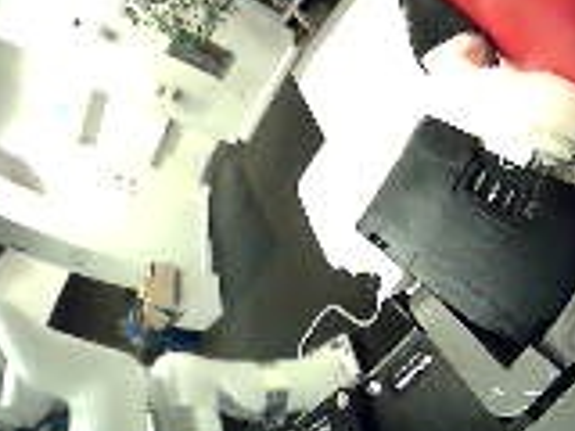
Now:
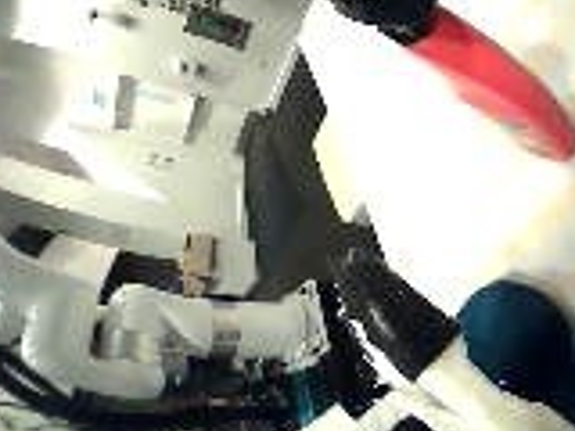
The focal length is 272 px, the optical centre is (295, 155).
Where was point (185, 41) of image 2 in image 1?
[164, 63]
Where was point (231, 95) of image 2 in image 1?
[204, 122]
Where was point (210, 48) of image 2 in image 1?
[188, 73]
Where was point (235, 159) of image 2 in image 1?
[200, 188]
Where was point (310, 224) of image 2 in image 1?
[284, 262]
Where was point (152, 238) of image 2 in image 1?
[109, 263]
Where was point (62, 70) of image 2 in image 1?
[35, 74]
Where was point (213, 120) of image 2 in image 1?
[182, 146]
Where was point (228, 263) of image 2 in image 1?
[192, 296]
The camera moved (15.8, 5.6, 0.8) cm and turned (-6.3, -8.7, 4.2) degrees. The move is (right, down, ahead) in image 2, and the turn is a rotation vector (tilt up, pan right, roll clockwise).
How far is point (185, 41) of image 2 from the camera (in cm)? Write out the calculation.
In image 1: (164, 63)
Lens distortion: too large to triangulate
Estimated depth ≈ 299.9 cm
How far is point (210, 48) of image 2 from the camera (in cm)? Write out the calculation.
In image 1: (188, 73)
Lens distortion: too large to triangulate
Estimated depth ≈ 311.5 cm
